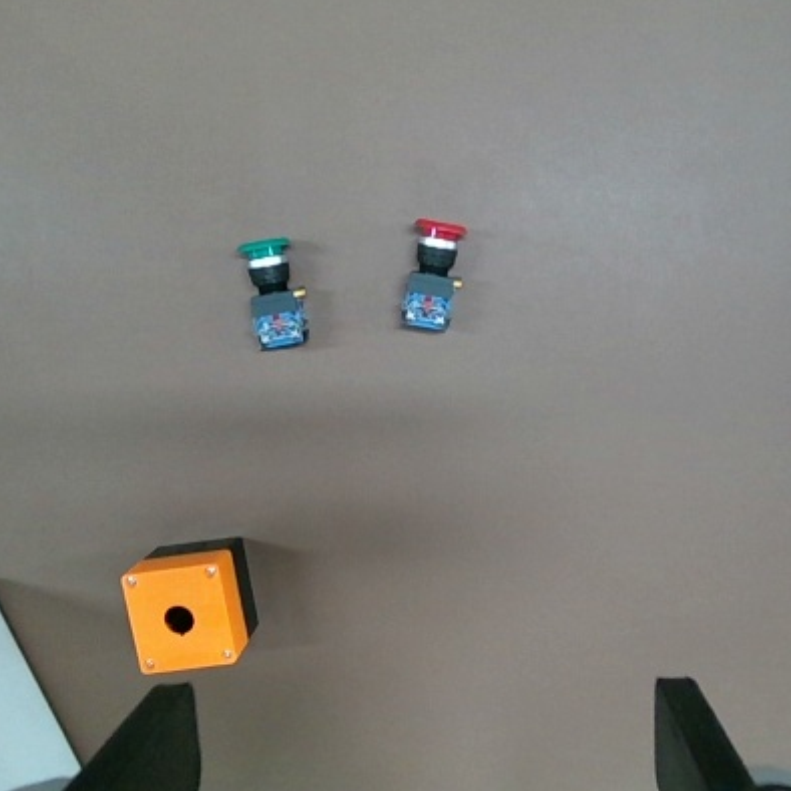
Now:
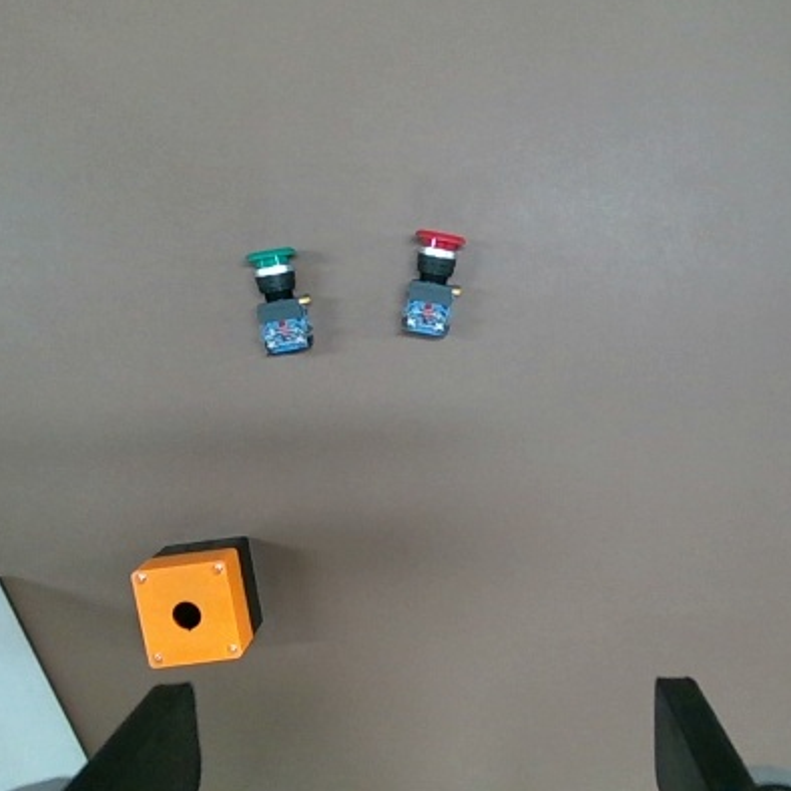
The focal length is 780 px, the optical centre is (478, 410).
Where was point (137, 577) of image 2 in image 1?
[127, 580]
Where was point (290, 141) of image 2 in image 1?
[283, 126]
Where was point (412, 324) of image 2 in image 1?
[412, 317]
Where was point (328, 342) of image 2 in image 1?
[324, 336]
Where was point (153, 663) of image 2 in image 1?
[145, 669]
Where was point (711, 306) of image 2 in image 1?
[723, 298]
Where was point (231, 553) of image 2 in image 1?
[225, 555]
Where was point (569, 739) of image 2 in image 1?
[573, 744]
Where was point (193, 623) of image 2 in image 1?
[186, 627]
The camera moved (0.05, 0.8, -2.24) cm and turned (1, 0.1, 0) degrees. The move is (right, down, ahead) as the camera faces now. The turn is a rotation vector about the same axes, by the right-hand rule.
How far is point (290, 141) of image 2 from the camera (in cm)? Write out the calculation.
In image 1: (283, 126)
Lens distortion: small
Corrected for the turn = (283, 126) rotated by (-1, -0.1, 0) degrees = (283, 141)
Shift in x = 283 - 290 = -7 px, too small to triangulate
Depth by eye ~ 59.6 cm
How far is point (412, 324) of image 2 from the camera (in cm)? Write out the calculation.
In image 1: (412, 317)
Lens distortion: small
Corrected for the turn = (412, 317) rotated by (-1, -0.1, 0) degrees = (411, 331)
Shift in y = 331 - 324 = 7 px, too small to triangulate
Depth by eye ~ 59.4 cm
